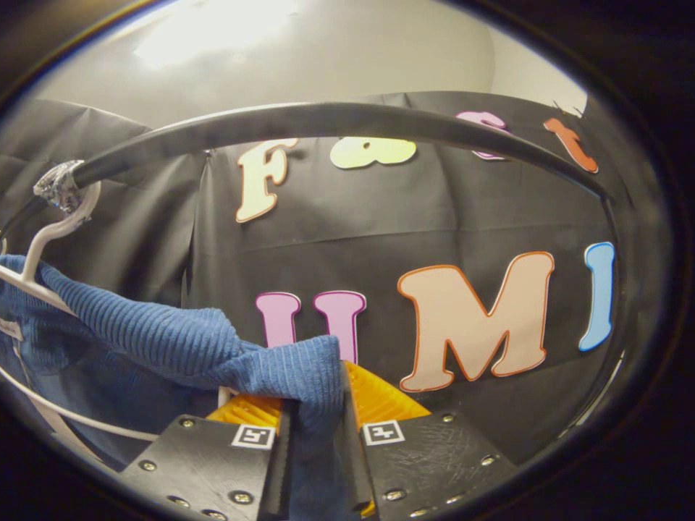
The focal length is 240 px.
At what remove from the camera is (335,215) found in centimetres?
55.2

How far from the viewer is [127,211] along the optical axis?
1.519 feet

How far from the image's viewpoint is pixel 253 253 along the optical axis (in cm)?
62.1

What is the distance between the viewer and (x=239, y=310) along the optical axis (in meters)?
0.603

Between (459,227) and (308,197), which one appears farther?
(308,197)

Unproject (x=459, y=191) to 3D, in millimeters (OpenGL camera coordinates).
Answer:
(265, 180, -472)

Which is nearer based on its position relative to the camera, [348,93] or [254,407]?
[254,407]

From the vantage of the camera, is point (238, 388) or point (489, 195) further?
point (489, 195)

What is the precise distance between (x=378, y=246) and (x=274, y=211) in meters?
0.325

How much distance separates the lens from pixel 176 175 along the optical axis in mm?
678

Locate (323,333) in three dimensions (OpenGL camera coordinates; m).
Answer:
(-0.053, -0.191, -0.507)

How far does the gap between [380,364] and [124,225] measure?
2.772 ft

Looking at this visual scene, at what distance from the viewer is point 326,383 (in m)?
0.093

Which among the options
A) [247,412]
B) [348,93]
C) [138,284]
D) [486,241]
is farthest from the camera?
[348,93]

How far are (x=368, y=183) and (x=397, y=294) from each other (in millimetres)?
309

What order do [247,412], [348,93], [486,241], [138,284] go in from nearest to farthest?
[247,412] → [486,241] → [138,284] → [348,93]

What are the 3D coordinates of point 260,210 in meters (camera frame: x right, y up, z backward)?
(-0.254, 0.173, -0.639)

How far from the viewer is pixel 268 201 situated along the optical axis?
0.635 metres

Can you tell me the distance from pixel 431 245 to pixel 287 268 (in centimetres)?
35.2

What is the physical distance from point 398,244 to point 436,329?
0.705ft

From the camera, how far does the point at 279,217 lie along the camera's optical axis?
612mm

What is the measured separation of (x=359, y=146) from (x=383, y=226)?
0.296m

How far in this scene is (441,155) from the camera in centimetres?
50.8
